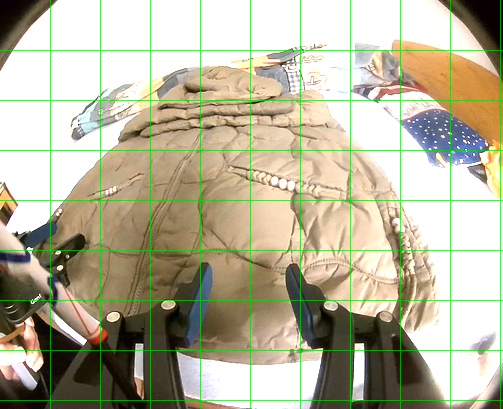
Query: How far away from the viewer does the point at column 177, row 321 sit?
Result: The distance between the lens and the point at column 177, row 321 is 6.6 cm.
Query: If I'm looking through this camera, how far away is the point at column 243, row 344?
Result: The camera depth at the point at column 243, row 344 is 11.3 cm.
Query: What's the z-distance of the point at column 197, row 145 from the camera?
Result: The depth of the point at column 197, row 145 is 27.8 cm.
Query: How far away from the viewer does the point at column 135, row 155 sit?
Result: Along the camera's viewing axis, the point at column 135, row 155 is 29.0 cm out.
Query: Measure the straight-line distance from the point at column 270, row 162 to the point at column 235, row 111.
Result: The distance separating the point at column 270, row 162 and the point at column 235, row 111 is roughly 16.2 cm.
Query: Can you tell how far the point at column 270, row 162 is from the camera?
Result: The point at column 270, row 162 has a depth from the camera of 22.5 cm.
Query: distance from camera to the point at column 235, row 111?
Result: The point at column 235, row 111 lies at roughly 31.5 cm from the camera.
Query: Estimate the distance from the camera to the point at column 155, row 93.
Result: The point at column 155, row 93 is at a depth of 64.8 cm.
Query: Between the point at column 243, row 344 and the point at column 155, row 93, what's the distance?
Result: The vector from the point at column 243, row 344 to the point at column 155, row 93 has a length of 92.0 cm.
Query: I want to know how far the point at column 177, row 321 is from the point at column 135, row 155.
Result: Straight-line distance, the point at column 177, row 321 to the point at column 135, row 155: 32.1 cm.
